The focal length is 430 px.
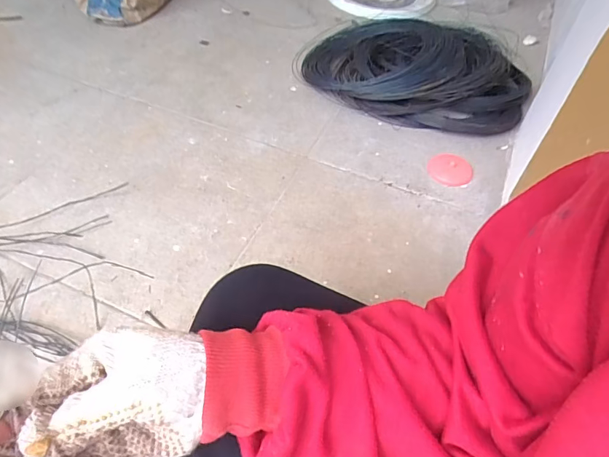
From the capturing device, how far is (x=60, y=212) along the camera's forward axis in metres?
0.671

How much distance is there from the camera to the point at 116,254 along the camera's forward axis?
0.622m

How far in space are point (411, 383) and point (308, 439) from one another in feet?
0.252

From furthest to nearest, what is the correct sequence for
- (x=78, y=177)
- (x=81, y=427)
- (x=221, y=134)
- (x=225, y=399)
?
(x=221, y=134) > (x=78, y=177) > (x=225, y=399) > (x=81, y=427)

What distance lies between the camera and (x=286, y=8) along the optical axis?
1.069m

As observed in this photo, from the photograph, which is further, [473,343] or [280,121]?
[280,121]

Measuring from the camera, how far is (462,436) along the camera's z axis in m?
0.282

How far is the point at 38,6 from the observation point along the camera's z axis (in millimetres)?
1025

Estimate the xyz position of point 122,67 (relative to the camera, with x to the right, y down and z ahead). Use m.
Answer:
(-0.377, -0.335, 0.899)

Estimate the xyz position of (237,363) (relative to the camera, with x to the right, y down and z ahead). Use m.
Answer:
(-0.041, 0.082, 0.262)

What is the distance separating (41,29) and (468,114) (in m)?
0.964

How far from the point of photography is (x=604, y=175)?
21.5 centimetres

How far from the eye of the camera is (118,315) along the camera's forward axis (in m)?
0.572

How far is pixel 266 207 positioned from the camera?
69.7 centimetres

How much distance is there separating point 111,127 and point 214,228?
1.032ft

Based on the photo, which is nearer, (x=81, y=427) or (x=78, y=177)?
(x=81, y=427)

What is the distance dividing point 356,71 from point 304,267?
1.607ft

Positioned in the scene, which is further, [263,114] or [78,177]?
[263,114]

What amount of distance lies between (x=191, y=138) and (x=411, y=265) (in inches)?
17.50

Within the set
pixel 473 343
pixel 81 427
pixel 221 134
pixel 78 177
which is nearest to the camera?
pixel 81 427

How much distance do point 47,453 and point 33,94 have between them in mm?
842

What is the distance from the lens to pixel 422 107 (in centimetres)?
80.8

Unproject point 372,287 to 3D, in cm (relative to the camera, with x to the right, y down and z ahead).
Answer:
(9.7, 8.4, 61.6)
